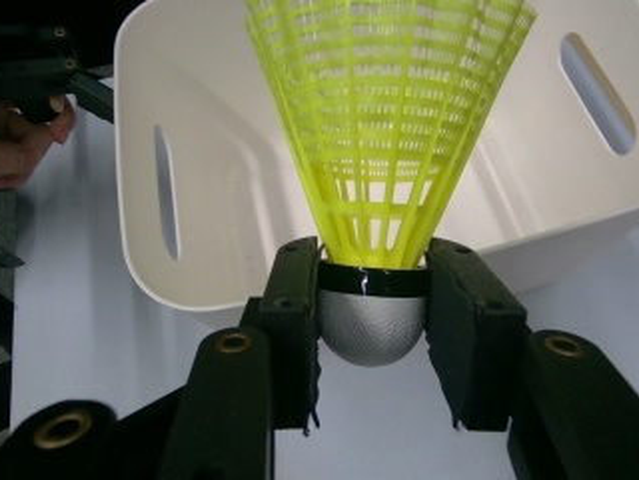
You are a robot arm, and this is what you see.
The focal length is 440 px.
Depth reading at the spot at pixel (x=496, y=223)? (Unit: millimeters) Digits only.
322
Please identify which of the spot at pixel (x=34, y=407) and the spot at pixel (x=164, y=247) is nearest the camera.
spot at pixel (x=164, y=247)
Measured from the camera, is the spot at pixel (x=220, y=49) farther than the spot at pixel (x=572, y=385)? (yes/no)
yes
